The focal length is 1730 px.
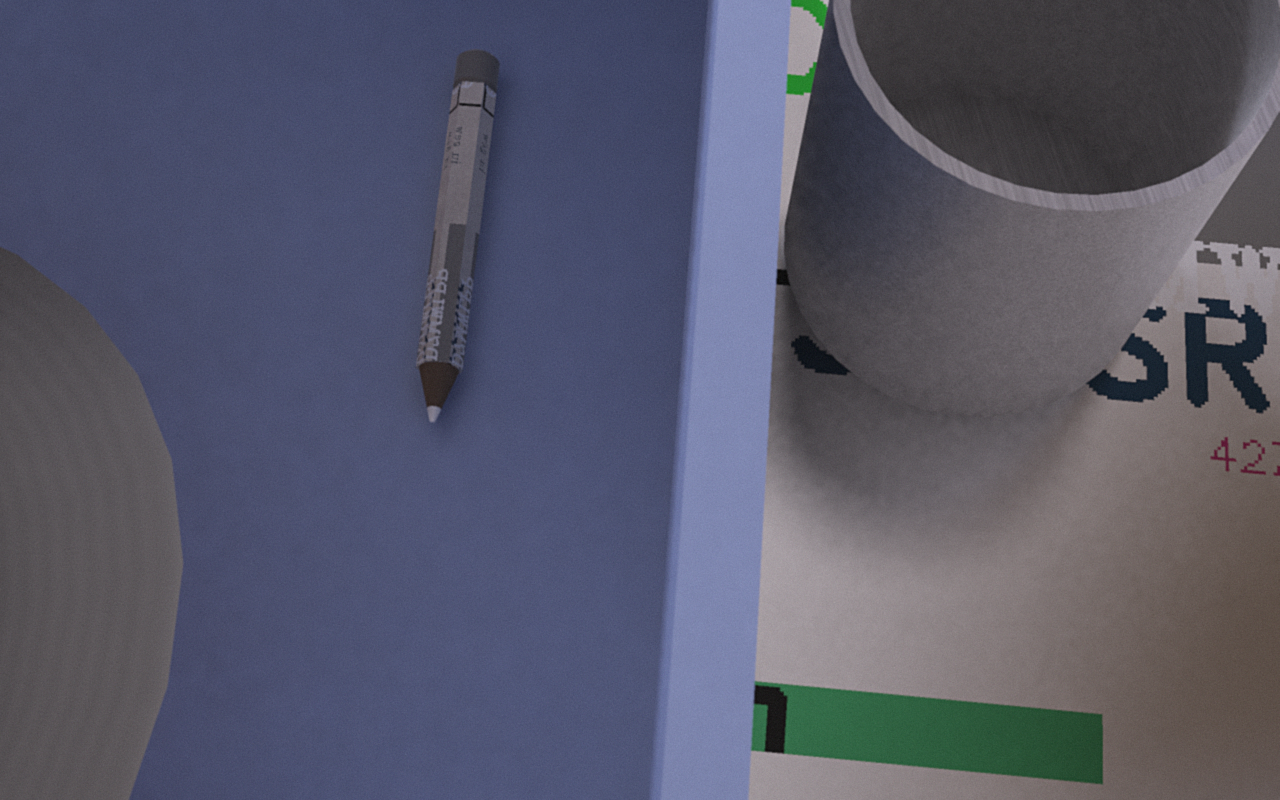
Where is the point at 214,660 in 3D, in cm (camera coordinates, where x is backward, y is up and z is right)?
(-34.3, -5.2, -8.4)

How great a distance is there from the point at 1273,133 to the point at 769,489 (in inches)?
5.76

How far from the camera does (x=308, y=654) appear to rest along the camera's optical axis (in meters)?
0.343

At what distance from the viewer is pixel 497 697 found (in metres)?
0.341

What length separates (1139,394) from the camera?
0.370m

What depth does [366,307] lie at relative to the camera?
0.372m

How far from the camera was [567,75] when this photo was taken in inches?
15.54

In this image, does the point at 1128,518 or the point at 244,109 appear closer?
the point at 1128,518

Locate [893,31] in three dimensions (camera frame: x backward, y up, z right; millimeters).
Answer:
(-361, 77, 53)

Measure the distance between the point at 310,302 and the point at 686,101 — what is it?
0.096 meters

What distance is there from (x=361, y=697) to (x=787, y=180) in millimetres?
147

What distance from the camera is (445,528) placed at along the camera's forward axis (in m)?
0.354

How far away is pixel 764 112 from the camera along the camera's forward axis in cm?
19.8

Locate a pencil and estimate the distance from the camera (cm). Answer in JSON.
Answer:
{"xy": [457, 226], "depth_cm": 36.9}

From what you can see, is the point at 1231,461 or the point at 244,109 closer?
the point at 1231,461

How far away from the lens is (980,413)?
0.366 m

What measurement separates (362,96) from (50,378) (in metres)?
0.151

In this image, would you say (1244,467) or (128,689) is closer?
(128,689)
